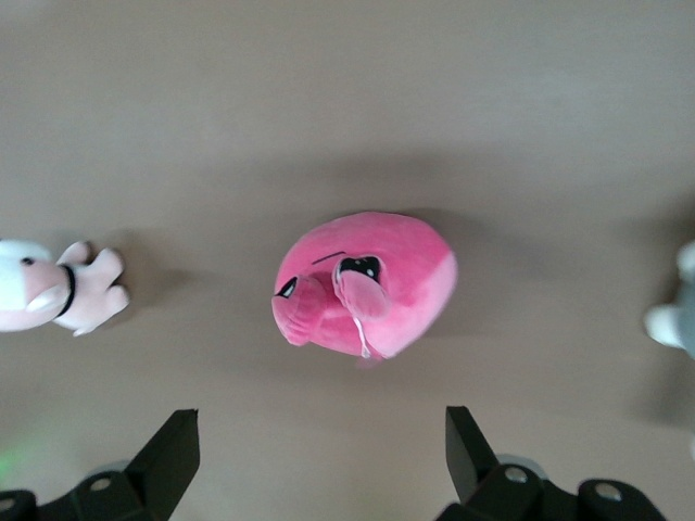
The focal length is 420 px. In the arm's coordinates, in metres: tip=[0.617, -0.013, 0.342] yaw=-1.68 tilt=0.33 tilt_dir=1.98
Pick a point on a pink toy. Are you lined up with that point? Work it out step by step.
Pink toy: at (363, 284)
Spot straight below the gripper: (405, 266)
Error right in the picture ≈ -0.023 m
Error up in the picture ≈ -0.001 m
Picture right, in the arm's axes = (cos(yaw), sin(yaw)) = (cos(-1.68), sin(-1.68)) = (-0.109, -0.994)
Picture up, in the arm's axes = (-sin(yaw), cos(yaw)) = (0.994, -0.109)
Move = error right · picture right + error up · picture up = -0.023 · (-0.109, -0.994) + (-0.001) · (0.994, -0.109) = (0.002, 0.023) m
Goal = tip + move = (0.617, -0.013) + (0.002, 0.023) = (0.619, 0.010) m
Distance to move = √(0.002² + 0.023²) = 0.023 m
Lined up (within 0.02 m)? 0.023 ≥ 0.02, so no
